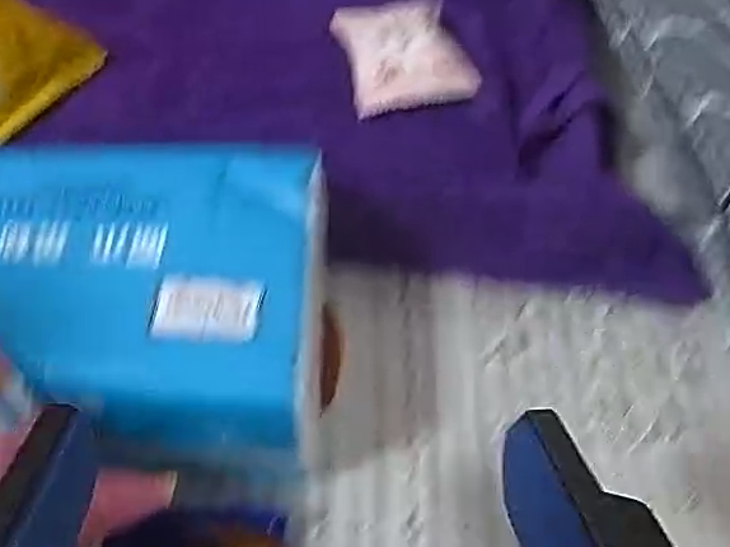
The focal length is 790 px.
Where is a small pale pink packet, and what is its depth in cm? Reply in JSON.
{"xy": [403, 61], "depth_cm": 32.8}
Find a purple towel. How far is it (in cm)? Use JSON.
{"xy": [232, 80], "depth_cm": 34.7}
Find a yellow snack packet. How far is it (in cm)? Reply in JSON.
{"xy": [9, 55], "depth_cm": 32.8}
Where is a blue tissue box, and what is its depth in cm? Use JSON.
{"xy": [92, 297], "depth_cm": 19.6}
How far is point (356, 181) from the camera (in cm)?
25.0
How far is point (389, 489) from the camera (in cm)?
21.4
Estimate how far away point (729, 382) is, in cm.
22.6
